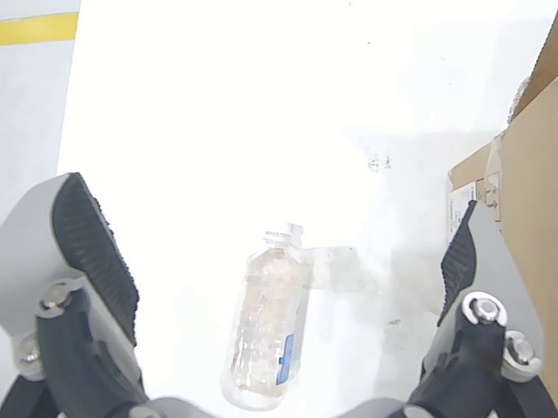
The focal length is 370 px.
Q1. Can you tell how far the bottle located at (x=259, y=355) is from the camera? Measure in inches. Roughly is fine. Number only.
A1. 16

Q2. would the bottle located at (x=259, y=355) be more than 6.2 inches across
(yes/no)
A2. no

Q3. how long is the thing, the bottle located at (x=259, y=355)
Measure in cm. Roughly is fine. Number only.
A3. 21

